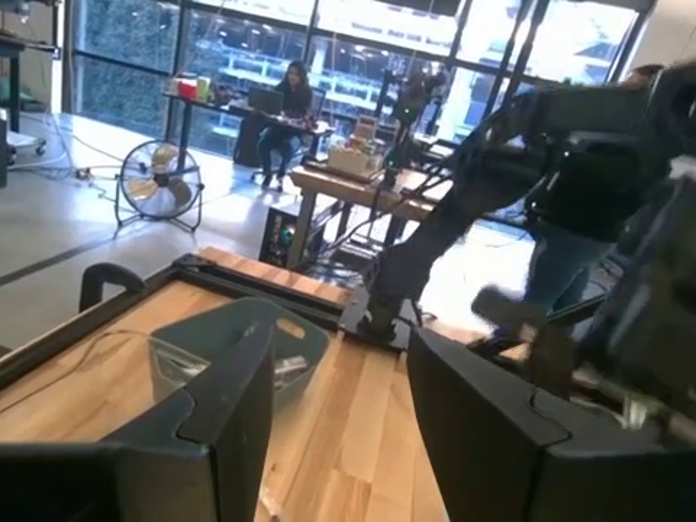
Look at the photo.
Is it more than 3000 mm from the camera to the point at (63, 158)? Yes.
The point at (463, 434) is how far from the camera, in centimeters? The camera is 8.0 cm from the point at (463, 434).
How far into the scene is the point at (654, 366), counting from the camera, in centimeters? Looks like 24.3 cm.
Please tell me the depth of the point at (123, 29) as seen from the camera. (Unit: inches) Its depth is about 180.9 in.
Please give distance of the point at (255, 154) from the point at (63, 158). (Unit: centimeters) 176.7 cm
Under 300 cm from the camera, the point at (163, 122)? No.
